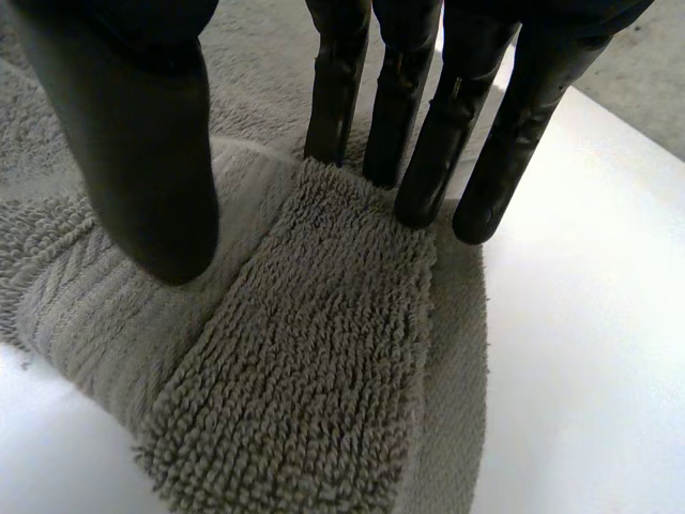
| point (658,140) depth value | 0.47 metres |
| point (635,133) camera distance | 0.47 metres |
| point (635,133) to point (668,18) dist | 0.11 metres |
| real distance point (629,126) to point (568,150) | 0.17 metres |
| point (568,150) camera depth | 0.38 metres |
